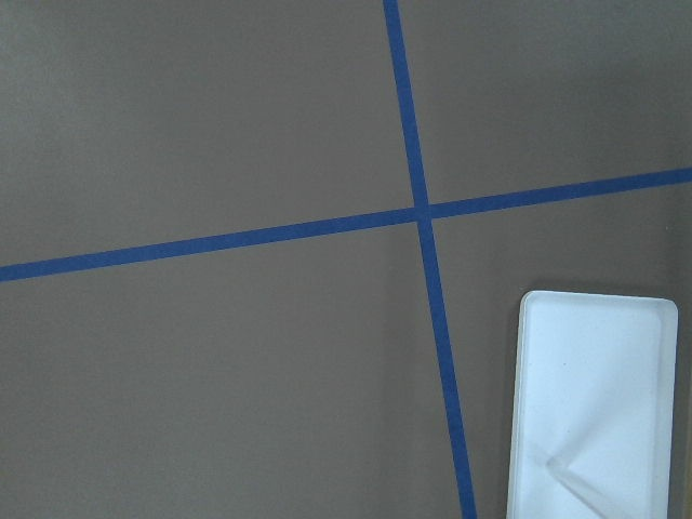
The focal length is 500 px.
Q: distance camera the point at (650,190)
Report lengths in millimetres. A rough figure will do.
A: 352
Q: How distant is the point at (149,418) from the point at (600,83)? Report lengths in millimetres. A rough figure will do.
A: 387
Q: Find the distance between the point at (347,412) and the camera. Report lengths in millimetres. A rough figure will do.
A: 341
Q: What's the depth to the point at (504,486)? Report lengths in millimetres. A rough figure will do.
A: 342
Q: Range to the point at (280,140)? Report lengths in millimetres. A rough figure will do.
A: 346
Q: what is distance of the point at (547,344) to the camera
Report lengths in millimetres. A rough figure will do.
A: 344
